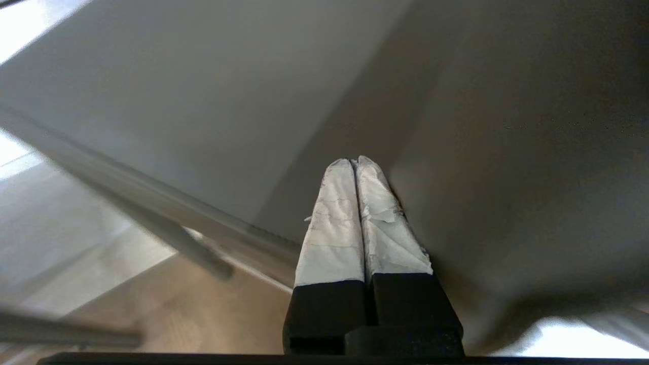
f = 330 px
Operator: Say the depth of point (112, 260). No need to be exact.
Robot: around 76 centimeters
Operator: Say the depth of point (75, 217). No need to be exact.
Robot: around 83 centimeters
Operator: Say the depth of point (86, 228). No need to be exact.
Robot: around 81 centimeters
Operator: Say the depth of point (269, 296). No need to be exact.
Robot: around 69 centimeters
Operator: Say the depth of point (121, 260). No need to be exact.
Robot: around 76 centimeters
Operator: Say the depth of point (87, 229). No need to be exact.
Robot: around 81 centimeters
